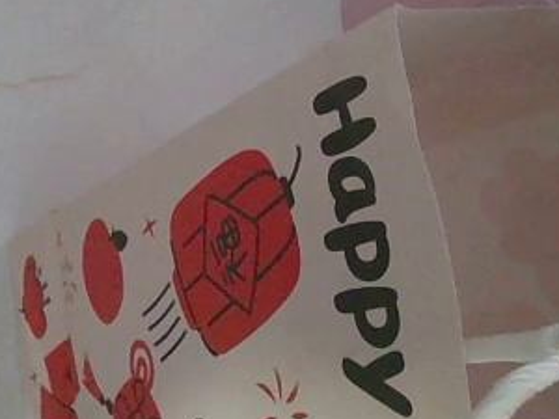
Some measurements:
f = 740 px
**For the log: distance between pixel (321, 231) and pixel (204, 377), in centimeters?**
5.9 centimeters

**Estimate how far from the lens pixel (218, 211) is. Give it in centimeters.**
18.9 centimeters

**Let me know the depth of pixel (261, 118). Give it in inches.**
6.9 inches

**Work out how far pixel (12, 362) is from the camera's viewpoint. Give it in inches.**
13.2 inches

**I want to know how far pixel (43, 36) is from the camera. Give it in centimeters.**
37.9 centimeters

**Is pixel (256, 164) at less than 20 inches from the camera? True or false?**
True

